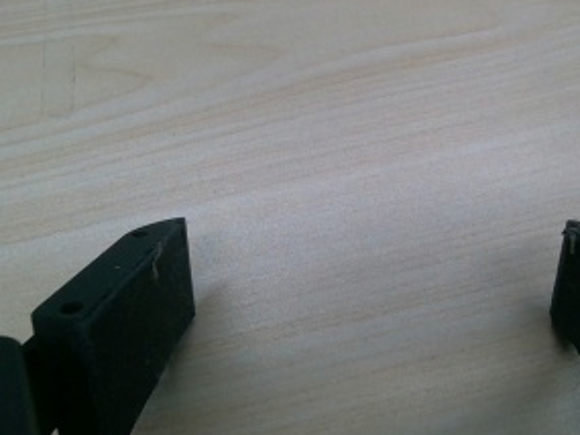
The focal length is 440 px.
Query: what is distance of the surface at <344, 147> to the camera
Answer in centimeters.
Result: Maybe 12.1 centimeters.
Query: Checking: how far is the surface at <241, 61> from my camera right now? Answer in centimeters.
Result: I'd say 14.0 centimeters.
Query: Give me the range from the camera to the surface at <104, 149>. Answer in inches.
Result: Estimated at 5.0 inches.
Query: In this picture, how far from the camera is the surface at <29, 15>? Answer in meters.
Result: About 0.159 meters.
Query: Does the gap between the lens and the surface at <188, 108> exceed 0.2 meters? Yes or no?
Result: No.
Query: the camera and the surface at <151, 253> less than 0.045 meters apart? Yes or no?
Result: No.
